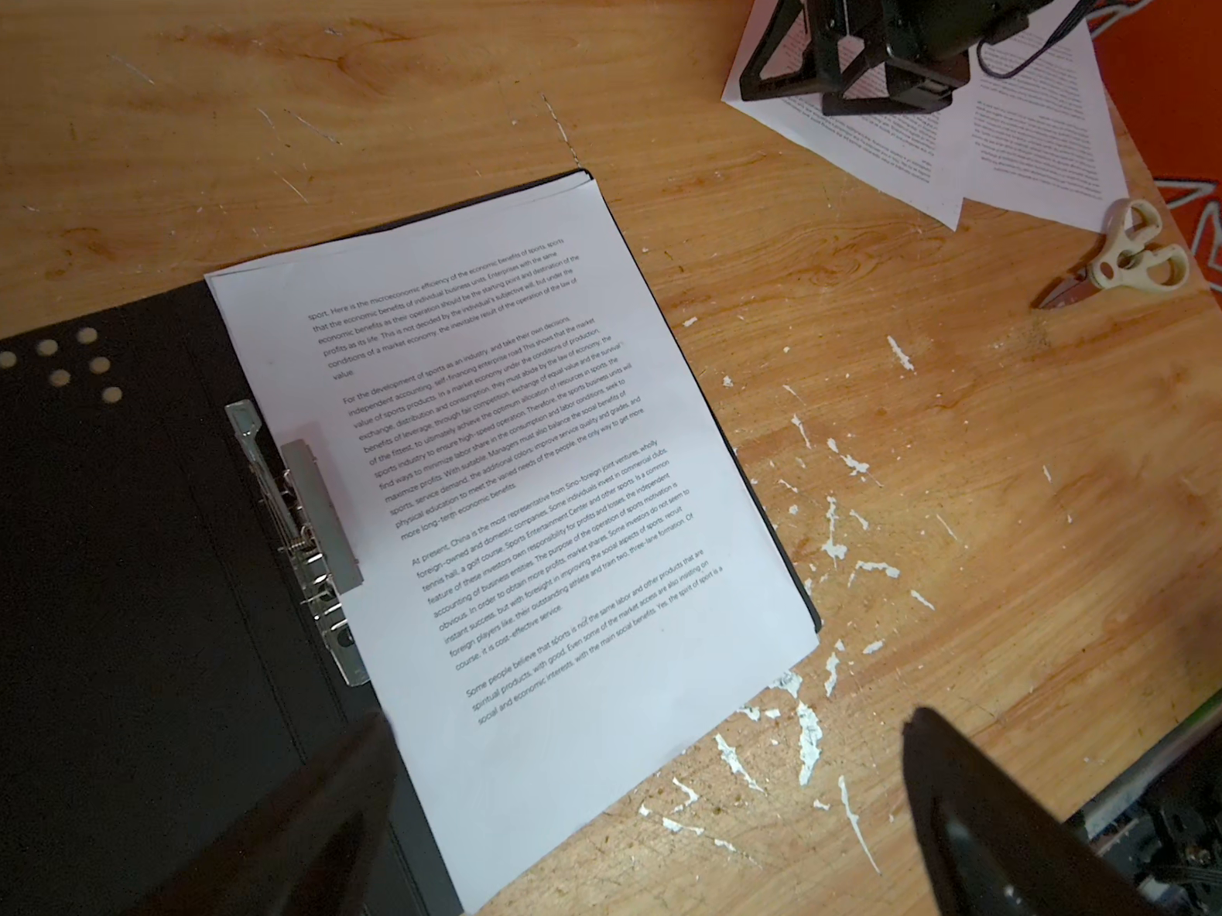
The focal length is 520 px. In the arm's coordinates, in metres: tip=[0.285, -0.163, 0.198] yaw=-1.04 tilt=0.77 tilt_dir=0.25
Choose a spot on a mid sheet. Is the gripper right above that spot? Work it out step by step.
Mid sheet: at (574, 609)
Spot straight below the gripper: (543, 648)
Gap right in the image ≈ 0.015 m
Gap up in the image ≈ 0.018 m
Image right, in the arm's axes = (cos(yaw), sin(yaw)) = (cos(-1.04), sin(-1.04)) = (0.506, -0.862)
Image up, in the arm's axes = (-sin(yaw), cos(yaw)) = (0.862, 0.506)
Move = gap right × image right + gap up × image up = 0.015 × (0.506, -0.862) + 0.018 × (0.862, 0.506) = (0.023, -0.004) m
Goal = tip + move = (0.285, -0.163) + (0.023, -0.004) = (0.308, -0.167) m
Length of the move = √(0.023² + (-0.004)²) = 0.023 m
Lined up (within 0.02 m)? 0.023 ≥ 0.02, so no
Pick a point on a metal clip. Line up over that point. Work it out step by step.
Metal clip: at (301, 509)
Spot straight below the gripper: (543, 648)
Gap right in the image ≈ -0.117 m
Gap up in the image ≈ 0.062 m
Image right, in the arm's axes = (cos(yaw), sin(yaw)) = (cos(-1.04), sin(-1.04)) = (0.506, -0.862)
Image up, in the arm's axes = (-sin(yaw), cos(yaw)) = (0.862, 0.506)
Move = gap right × image right + gap up × image up = -0.117 × (0.506, -0.862) + 0.062 × (0.862, 0.506) = (-0.006, 0.132) m
Goal = tip + move = (0.285, -0.163) + (-0.006, 0.132) = (0.279, -0.031) m
Length of the move = √((-0.006)² + 0.132²) = 0.132 m
Lined up to begin with (within 0.02 m)? 0.132 ≥ 0.02, so no
